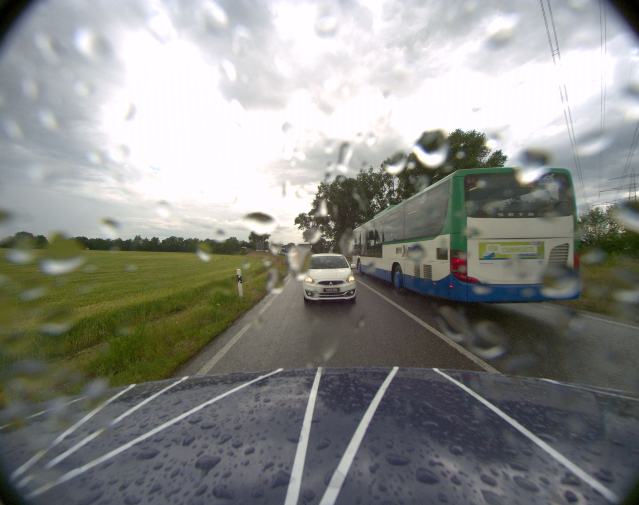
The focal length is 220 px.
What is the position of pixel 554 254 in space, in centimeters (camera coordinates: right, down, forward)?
(321, -1, 308)

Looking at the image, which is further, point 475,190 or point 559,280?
point 475,190

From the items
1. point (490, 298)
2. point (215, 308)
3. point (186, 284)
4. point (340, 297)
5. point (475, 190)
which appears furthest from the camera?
point (186, 284)

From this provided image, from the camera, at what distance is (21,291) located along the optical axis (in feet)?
40.5

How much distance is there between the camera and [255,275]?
2229cm

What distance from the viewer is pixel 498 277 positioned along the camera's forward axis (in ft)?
10.9

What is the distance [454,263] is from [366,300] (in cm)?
367

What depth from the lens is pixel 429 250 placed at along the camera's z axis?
5.29m

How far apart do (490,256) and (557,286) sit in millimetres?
840

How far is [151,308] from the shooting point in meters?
8.35

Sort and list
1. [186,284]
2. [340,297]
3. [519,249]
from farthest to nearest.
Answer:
[186,284] > [340,297] > [519,249]

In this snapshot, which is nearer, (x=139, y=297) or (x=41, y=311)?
(x=41, y=311)

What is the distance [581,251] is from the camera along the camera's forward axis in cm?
311

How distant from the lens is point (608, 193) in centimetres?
317

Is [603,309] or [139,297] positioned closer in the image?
[603,309]

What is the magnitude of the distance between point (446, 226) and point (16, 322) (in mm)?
12618

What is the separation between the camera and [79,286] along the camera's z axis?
14.1 m

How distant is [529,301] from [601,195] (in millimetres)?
1812

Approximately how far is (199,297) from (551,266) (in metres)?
12.9

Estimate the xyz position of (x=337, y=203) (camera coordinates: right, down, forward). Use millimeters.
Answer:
(5583, -16732, 73152)

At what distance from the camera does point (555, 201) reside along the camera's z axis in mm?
3150

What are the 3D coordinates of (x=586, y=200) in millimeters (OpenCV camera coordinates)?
(3764, -774, 3180)

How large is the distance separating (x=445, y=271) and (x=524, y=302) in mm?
1600
